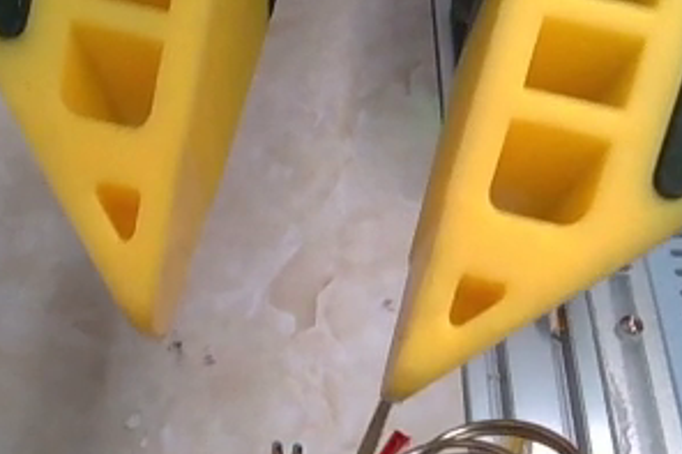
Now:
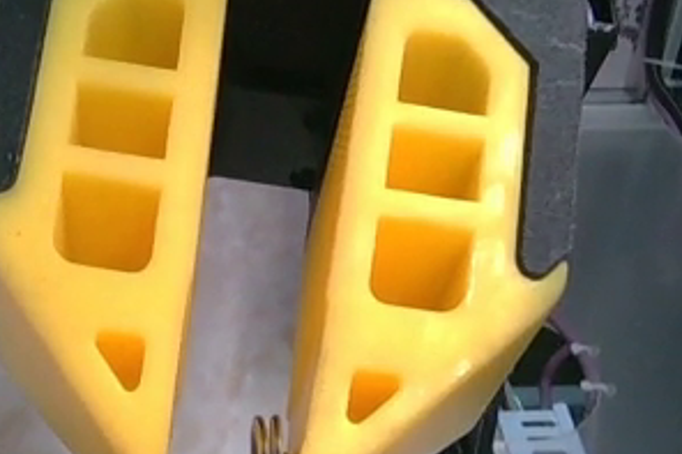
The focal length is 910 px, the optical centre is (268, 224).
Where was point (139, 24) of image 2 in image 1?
moved
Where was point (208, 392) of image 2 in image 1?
[320, 131]
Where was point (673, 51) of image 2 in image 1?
out of view
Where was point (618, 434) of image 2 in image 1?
out of view
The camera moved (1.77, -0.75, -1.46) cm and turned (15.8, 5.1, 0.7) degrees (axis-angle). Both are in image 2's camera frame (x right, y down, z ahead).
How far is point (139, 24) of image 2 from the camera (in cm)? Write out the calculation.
Match in image 1: it moved, so can't triangulate
Estimated depth ≈ 11.1 cm
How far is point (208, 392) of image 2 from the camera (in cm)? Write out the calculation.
Match in image 1: (320, 131)
Lens distortion: small
With the camera's turn undone = (320, 131) rotated by (-15.8, -5.1, -0.7) degrees = (239, 384)
Shift in x = 239 - 208 = 31 px
Pixels from centre = 239 - 268 = -29 px
Depth = (focal length * move right - pixels from centre * move ahead) / shift = (910 * 1.77 - (-29) * (-1.46)) / 31 = (1610.7 - 42.34) / 31 = 1568.36 / 31 = 50.6 cm
